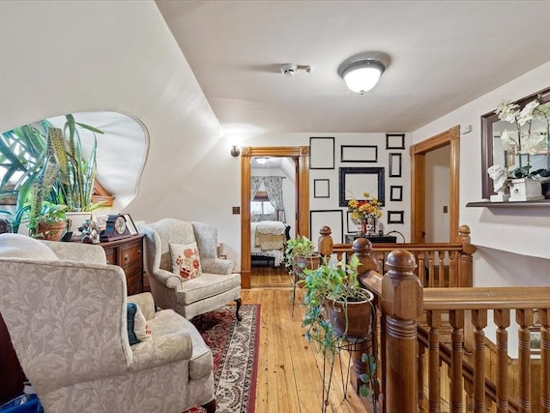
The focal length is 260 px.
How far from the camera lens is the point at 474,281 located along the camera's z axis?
273 centimetres

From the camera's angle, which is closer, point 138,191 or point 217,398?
point 217,398

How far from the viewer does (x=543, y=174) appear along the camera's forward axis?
77.5 inches

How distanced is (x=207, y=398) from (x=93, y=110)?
1879mm

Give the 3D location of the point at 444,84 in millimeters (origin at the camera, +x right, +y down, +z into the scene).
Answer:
(1497, -1078, 2315)

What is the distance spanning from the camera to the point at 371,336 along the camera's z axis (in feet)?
4.33

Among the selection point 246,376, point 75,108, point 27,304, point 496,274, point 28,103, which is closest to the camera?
point 27,304

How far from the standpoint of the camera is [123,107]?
71.2 inches

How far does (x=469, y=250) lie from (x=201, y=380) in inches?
106

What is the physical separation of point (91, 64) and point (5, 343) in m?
1.65

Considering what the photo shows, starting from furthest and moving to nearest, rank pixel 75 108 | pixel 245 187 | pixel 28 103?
pixel 245 187 > pixel 75 108 > pixel 28 103

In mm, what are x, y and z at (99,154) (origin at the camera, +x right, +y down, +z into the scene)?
(-1827, -542, 2667)

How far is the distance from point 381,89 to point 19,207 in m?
2.92

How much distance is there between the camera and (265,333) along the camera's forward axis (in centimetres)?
248

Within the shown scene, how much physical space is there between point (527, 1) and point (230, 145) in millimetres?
3105

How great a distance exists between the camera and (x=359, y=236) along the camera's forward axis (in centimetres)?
359

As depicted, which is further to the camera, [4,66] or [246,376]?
[246,376]

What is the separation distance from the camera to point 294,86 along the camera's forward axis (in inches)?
89.8

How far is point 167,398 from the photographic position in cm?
127

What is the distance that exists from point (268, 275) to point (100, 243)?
118 inches

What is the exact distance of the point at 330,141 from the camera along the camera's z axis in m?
3.83

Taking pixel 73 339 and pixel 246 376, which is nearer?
pixel 73 339

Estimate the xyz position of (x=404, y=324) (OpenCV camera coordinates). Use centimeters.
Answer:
(48, 43, 96)
